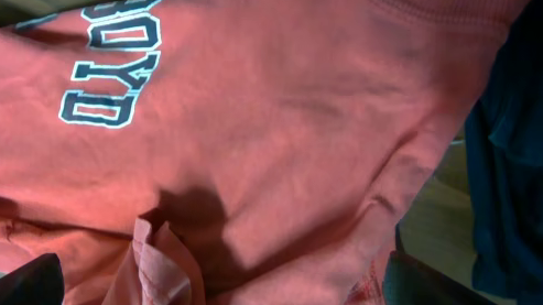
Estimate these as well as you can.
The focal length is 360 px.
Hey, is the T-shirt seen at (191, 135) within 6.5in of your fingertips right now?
yes
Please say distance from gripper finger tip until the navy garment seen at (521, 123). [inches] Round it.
6
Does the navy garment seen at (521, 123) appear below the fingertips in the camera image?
no
